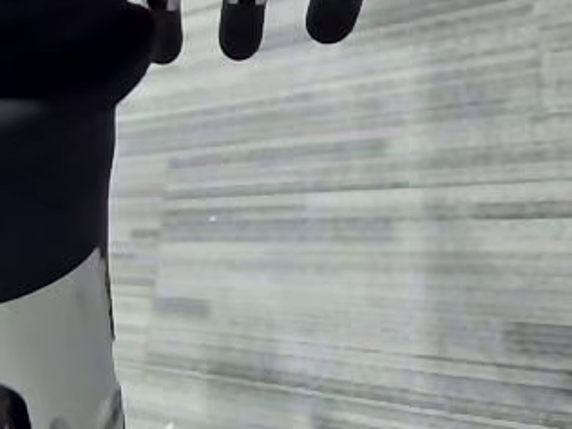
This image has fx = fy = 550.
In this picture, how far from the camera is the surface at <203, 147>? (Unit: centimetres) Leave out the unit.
78.7
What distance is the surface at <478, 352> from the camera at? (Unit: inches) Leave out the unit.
24.0
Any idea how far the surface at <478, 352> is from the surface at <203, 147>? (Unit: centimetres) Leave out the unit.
41.8
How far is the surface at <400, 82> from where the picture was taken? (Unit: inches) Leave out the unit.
27.3
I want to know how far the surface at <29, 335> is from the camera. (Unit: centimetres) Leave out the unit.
6.0
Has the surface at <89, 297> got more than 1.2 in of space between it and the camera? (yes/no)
yes
